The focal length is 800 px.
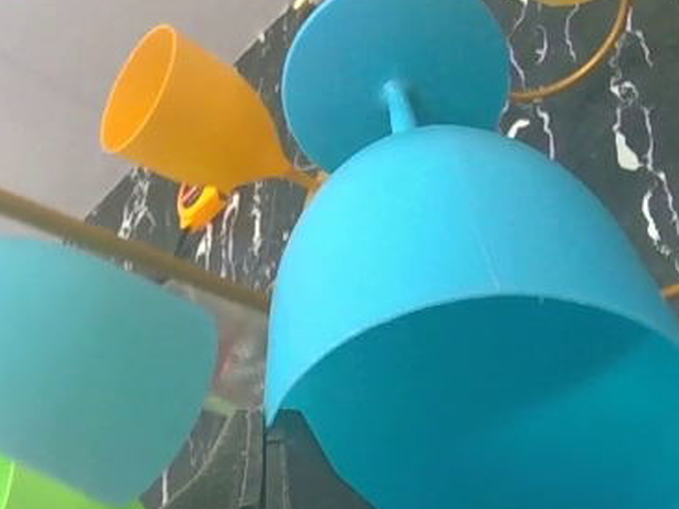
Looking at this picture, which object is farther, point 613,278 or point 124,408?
point 124,408

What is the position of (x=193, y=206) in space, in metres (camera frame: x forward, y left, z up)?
(0.711, 0.131, 0.042)

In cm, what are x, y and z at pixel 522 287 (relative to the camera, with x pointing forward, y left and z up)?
(12.3, -2.7, -0.5)

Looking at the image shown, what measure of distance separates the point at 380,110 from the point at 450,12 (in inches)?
1.42

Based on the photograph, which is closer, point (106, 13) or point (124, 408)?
point (124, 408)

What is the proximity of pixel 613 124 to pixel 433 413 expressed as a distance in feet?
0.96

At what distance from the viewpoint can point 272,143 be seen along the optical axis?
514 millimetres

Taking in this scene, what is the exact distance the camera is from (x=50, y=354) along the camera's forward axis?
0.808 feet

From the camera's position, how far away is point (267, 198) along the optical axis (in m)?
0.65

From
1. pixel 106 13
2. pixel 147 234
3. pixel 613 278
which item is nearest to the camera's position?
pixel 613 278

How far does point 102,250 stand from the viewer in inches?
13.34

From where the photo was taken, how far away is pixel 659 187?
0.39 m

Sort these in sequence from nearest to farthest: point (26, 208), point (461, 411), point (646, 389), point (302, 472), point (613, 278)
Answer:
1. point (302, 472)
2. point (613, 278)
3. point (646, 389)
4. point (461, 411)
5. point (26, 208)

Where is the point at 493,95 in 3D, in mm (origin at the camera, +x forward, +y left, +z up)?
(268, -49, 51)

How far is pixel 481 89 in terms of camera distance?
26.7 cm

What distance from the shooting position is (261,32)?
78.2 centimetres

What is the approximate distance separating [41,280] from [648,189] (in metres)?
0.28

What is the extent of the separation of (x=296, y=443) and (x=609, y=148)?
34.0 cm

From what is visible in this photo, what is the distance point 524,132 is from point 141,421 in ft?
0.96

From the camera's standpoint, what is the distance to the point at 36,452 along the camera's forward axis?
26.0 cm

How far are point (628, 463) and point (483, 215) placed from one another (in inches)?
2.19

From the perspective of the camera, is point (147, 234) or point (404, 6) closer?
point (404, 6)

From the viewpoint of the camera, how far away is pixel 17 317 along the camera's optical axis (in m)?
0.24
